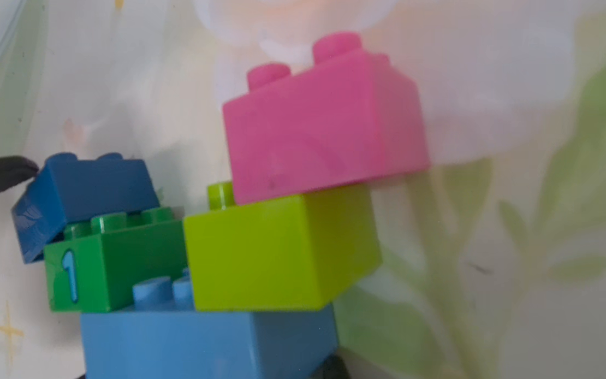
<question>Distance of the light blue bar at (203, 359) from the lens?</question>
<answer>8.2cm.</answer>
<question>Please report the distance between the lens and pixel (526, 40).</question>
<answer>7.2cm or so.</answer>
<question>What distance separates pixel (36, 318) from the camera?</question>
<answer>It's about 19.2cm away.</answer>
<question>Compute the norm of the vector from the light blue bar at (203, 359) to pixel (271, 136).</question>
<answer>It comes to 4.7cm.</answer>
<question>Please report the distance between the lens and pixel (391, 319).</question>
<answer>I'd say 9.2cm.</answer>
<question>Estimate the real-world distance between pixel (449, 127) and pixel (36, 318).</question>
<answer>They're about 21.3cm apart.</answer>
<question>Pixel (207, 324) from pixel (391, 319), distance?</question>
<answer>I get 4.4cm.</answer>
